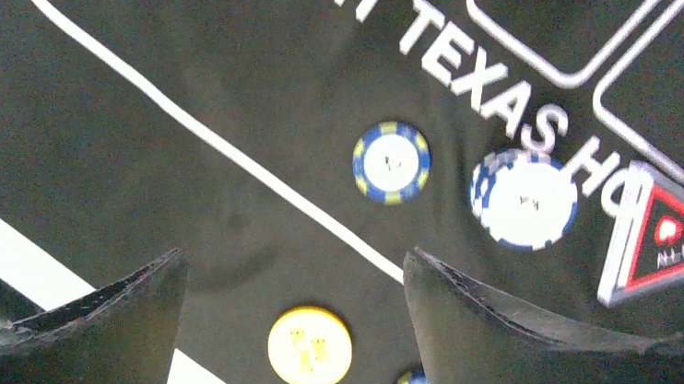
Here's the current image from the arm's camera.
Operator: Suppose the blue-and-white chip at pixel (527, 201) was accidentally set down in the blue-and-yellow poker chip at pixel (392, 158)'s spot. To return it, should it go right or left in this view?
Robot: right
Operator: If the robot turned its wrist camera as little as possible so that the blue-and-white chip at pixel (527, 201) just slipped out of view, would it turn right or left?
Robot: left
Operator: Suppose the image is a map with north at the bottom. Is the yellow Big Blind disc north of the blue-and-yellow poker chip at pixel (392, 158)?
Robot: yes
